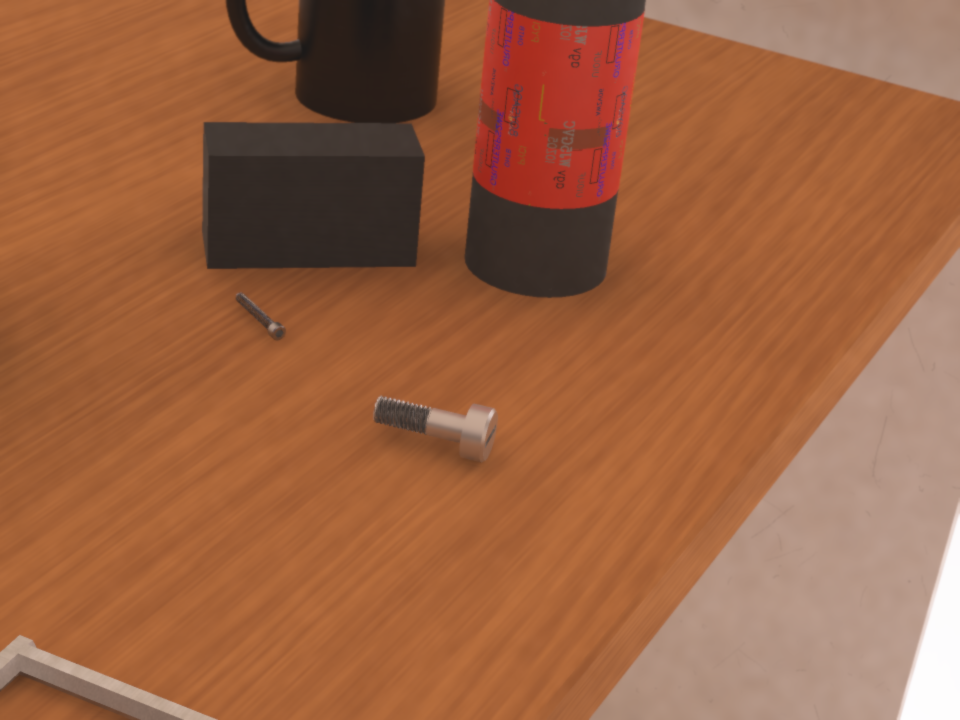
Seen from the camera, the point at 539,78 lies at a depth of 65.1 cm.
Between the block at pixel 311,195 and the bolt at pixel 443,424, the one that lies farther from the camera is the block.
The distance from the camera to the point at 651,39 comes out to 97.8 cm.
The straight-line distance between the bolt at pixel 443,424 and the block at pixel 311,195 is 14.3 cm.
